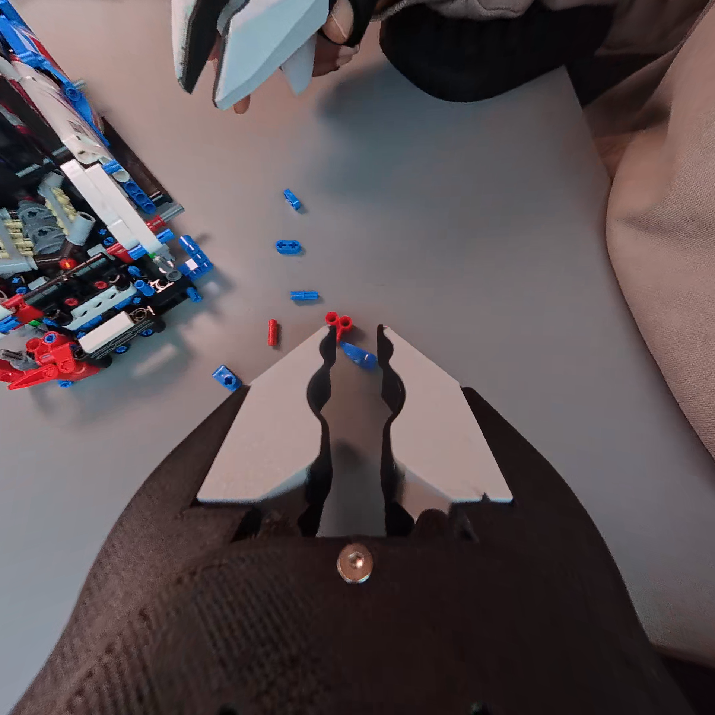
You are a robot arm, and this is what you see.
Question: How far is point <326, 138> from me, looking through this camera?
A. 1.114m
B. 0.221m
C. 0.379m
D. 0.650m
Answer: B

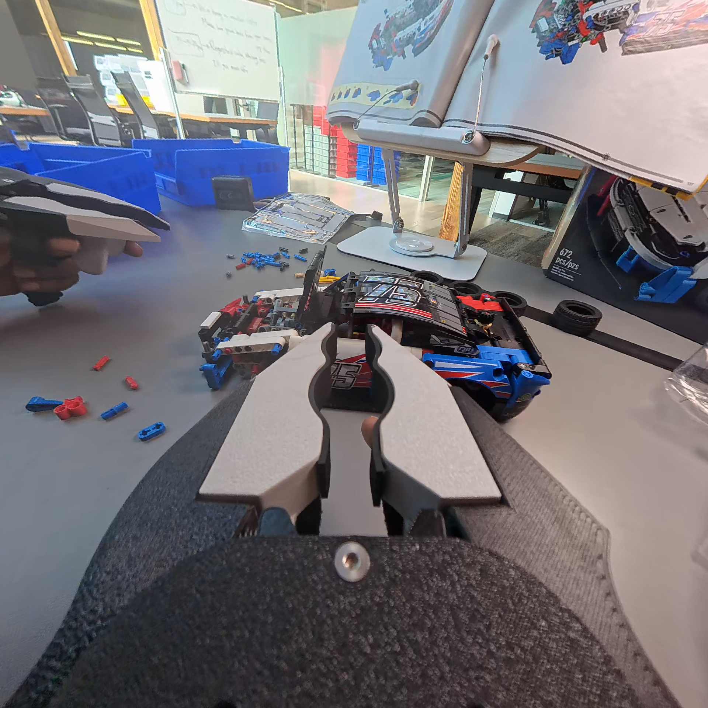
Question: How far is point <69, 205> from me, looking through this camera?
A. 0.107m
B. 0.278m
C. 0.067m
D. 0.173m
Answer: B

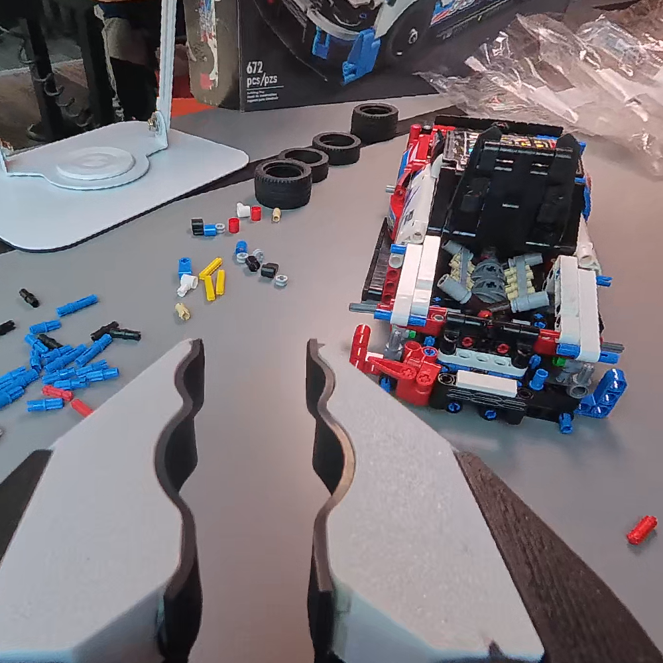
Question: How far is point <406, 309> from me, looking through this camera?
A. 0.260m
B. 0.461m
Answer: A

